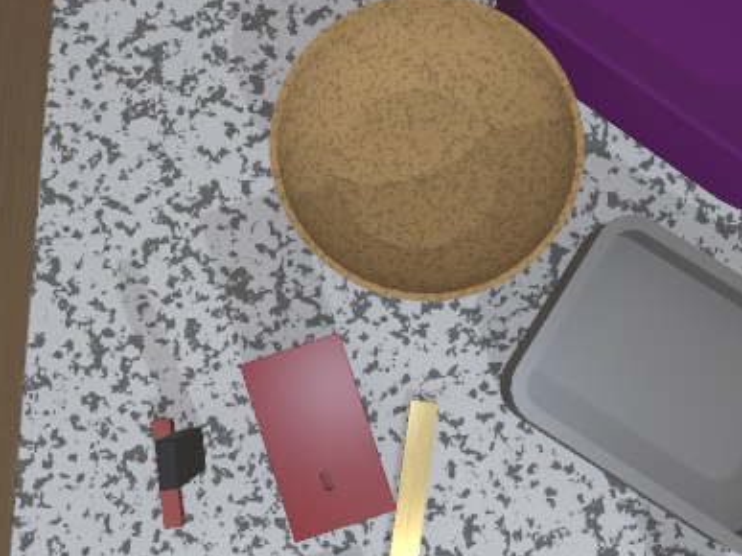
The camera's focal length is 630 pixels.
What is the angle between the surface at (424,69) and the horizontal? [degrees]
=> 40°
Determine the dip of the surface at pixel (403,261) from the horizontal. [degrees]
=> 41°
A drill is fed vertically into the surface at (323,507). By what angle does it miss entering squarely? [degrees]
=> 0°
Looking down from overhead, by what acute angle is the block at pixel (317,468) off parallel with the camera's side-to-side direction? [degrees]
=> 72°
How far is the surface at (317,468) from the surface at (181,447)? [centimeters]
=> 7.1cm
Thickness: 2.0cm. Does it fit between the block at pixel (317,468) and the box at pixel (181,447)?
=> yes
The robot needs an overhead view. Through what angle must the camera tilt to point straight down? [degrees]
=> 8°
